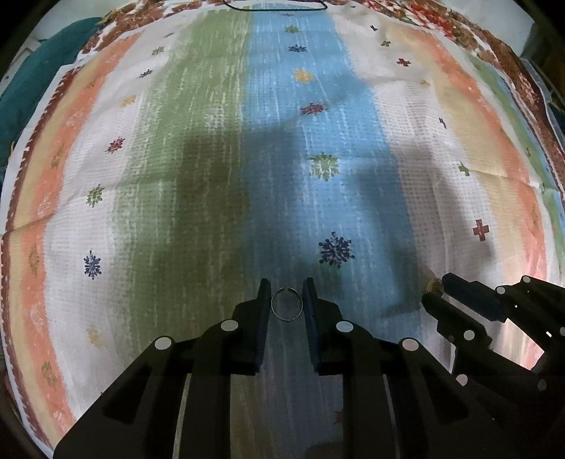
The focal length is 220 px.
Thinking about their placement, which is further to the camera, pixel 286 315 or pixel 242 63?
pixel 242 63

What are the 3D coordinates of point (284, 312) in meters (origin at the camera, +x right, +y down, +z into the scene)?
(-0.001, 0.047, 0.124)

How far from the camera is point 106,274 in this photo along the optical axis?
11.9 centimetres

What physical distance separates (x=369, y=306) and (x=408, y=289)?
0.104 feet

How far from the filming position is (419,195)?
143mm

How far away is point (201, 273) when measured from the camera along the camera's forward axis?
0.126 m

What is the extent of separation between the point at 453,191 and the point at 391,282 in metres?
0.103

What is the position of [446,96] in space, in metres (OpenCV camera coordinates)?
(0.207, -0.176, 0.180)

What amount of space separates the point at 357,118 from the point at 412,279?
0.133 meters

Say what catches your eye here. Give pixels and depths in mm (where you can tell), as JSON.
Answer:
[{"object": "striped cloth", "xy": [198, 148], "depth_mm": 148}, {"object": "thin silver ring", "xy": [286, 304]}]

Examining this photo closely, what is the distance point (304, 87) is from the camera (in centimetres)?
16.6

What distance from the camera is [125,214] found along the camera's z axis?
131 mm

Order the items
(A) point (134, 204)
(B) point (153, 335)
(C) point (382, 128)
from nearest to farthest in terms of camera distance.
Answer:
(B) point (153, 335)
(A) point (134, 204)
(C) point (382, 128)

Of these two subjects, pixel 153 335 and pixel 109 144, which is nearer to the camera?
pixel 153 335

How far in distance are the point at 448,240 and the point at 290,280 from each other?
0.414 feet

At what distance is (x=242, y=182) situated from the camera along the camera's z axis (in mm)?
142

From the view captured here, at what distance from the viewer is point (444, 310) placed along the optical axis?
0.332 ft

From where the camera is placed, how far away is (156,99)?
16.0 cm
